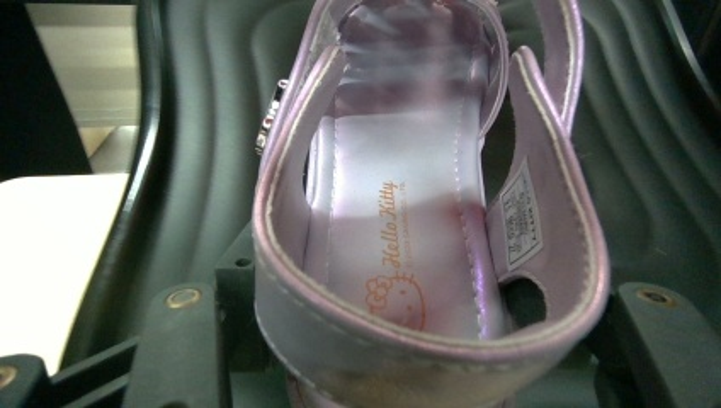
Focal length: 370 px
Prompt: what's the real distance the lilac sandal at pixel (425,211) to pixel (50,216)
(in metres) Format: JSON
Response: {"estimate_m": 0.390}

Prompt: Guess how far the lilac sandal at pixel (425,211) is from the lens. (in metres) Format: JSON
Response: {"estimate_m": 0.098}

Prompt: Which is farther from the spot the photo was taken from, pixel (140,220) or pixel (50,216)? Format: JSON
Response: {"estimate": "pixel (50,216)"}

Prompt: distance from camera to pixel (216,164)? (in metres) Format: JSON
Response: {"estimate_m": 0.149}

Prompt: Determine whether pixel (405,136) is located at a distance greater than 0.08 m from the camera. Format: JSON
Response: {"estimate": true}

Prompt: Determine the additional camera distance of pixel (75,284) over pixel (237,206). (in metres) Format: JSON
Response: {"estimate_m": 0.139}

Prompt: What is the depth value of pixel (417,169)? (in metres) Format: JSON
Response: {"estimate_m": 0.108}

